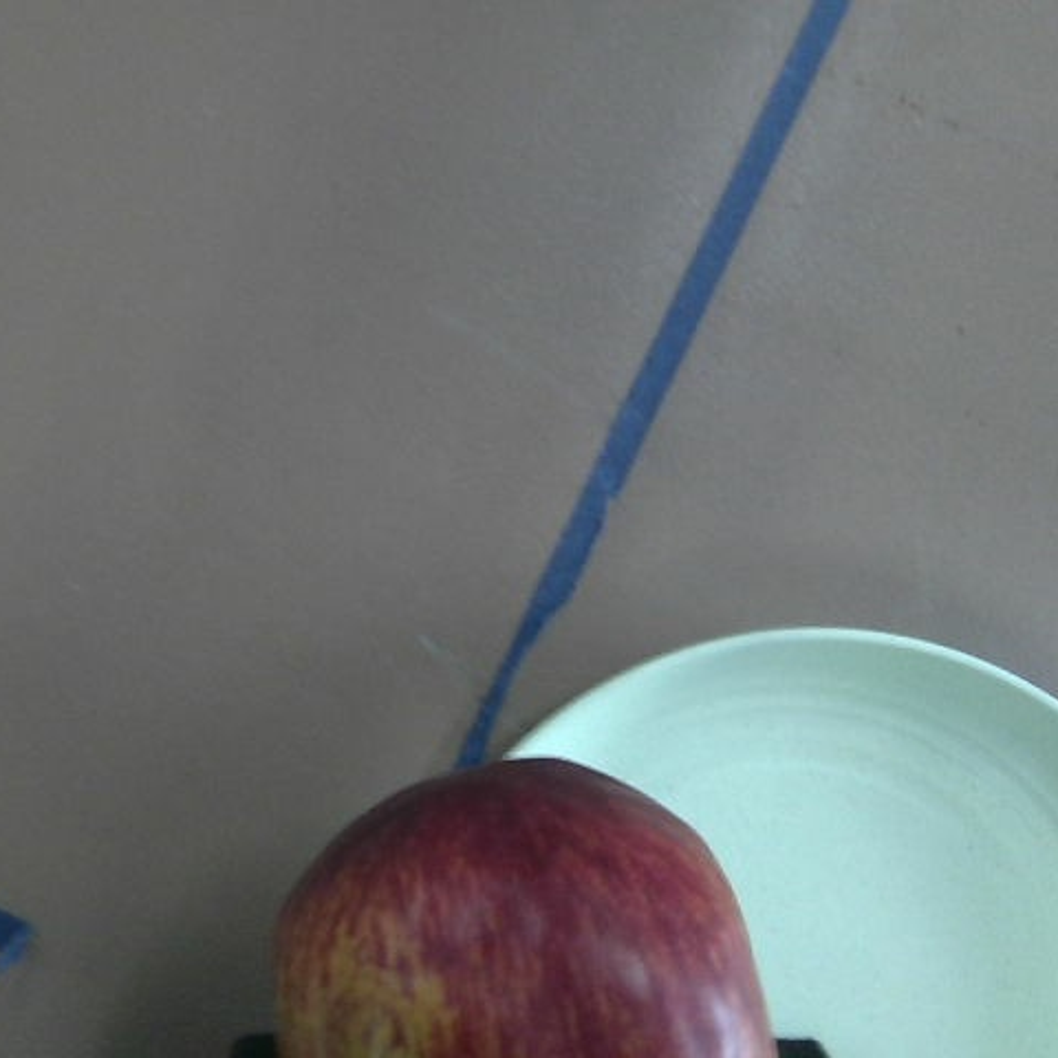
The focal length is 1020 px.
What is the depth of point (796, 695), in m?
0.277
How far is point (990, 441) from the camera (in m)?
0.297
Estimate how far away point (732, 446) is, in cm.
29.3
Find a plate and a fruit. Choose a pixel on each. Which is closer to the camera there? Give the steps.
Plate: at (920, 825), depth ≈ 28.4 cm
Fruit: at (516, 953), depth ≈ 16.7 cm
Depths: 16.7 < 28.4
Answer: fruit
